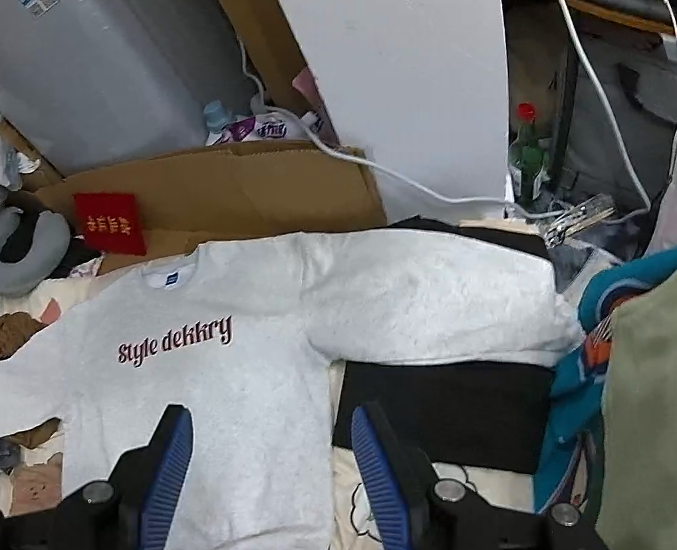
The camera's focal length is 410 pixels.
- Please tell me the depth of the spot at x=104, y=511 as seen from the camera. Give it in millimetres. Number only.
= 62
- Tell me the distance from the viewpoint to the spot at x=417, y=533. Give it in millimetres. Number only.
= 65
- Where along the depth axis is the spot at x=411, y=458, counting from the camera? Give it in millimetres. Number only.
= 89
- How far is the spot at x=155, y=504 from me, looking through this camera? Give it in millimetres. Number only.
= 71
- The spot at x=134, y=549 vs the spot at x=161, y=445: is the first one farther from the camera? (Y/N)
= N
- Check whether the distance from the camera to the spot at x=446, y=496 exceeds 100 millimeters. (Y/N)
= N
